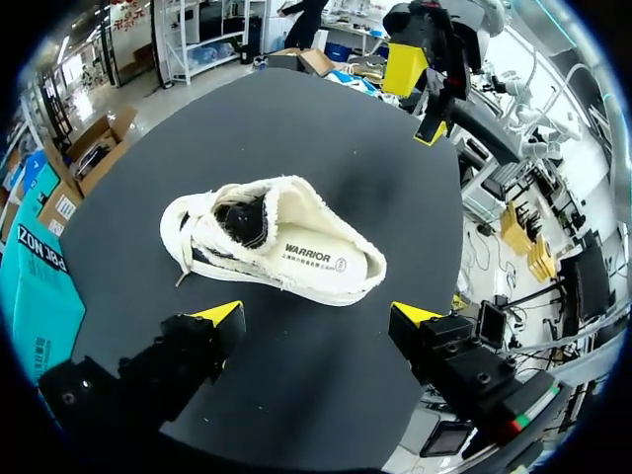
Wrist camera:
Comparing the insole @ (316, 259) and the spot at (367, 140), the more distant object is the spot at (367, 140).
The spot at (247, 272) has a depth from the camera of 21 centimetres.
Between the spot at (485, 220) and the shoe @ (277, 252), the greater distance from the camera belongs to the spot at (485, 220).
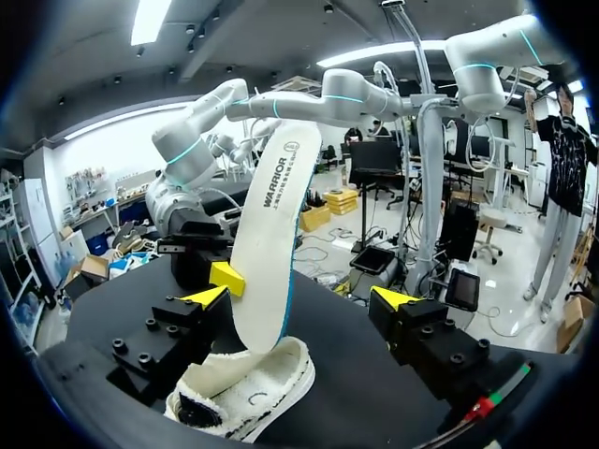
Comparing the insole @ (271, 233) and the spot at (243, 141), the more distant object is the spot at (243, 141).
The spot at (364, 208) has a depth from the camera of 171 centimetres.
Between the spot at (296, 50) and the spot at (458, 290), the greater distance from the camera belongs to the spot at (296, 50).
